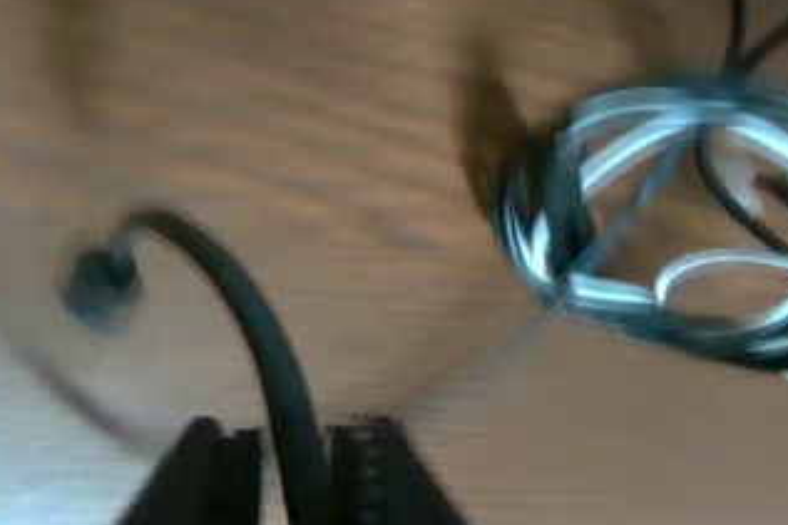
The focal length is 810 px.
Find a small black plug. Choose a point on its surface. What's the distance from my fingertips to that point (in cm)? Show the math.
Where the fingertips would meet: pixel (286, 463), depth ≈ 9.5 cm
Small black plug: pixel (103, 277), depth ≈ 24.8 cm
Ahead = object depth - fingertip depth = 24.8 - 9.5 = 15.3 cm
Right of the fingertips ≈ -5.8 cm
Down from the fingertips ≈ -0.3 cm
Distance = sqrt(ahead^2 + right^2 + down^2) = sqrt(15.3^2 + (-5.8)^2 + (-0.3)^2) = 16.4 cm
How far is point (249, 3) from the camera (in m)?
0.266
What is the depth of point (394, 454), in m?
0.081
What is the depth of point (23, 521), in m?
0.239
